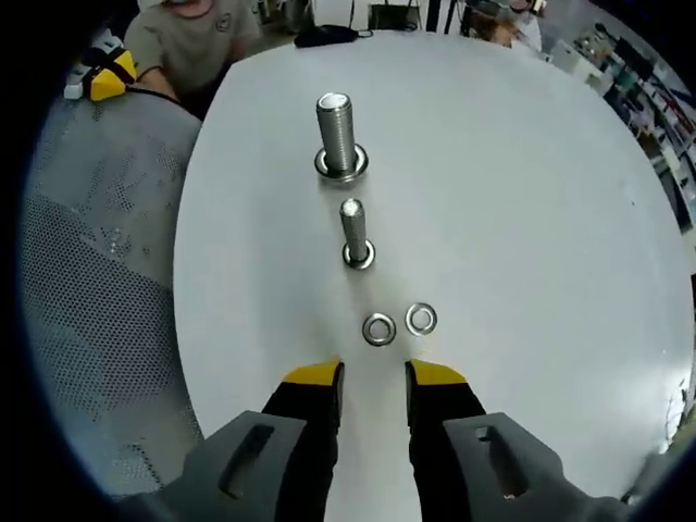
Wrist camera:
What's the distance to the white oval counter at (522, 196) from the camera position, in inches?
~6.3 inches
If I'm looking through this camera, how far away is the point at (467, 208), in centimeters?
~15.5 centimeters
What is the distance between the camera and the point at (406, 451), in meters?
~0.108 meters
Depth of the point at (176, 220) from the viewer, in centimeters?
~18.0 centimeters
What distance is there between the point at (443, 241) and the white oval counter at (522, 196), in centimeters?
~9.6 centimeters
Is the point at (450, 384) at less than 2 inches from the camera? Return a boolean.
False
